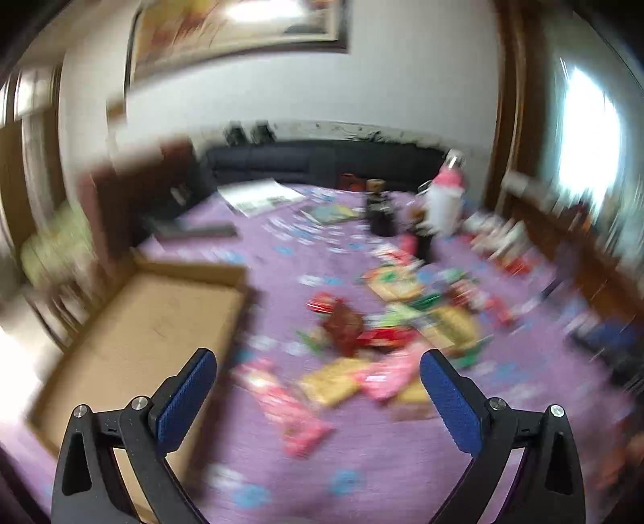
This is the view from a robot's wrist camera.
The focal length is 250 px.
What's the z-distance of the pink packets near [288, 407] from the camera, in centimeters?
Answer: 18.8 centimeters from the camera.
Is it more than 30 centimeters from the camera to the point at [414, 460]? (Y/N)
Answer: N
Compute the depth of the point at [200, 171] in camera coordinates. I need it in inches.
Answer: I'd say 55.8 inches.
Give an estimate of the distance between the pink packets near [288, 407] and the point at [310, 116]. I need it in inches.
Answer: Just about 69.0 inches.
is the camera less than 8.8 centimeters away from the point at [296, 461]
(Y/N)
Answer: N
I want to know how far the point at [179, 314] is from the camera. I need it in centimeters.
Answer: Roughly 27.4 centimeters from the viewpoint.
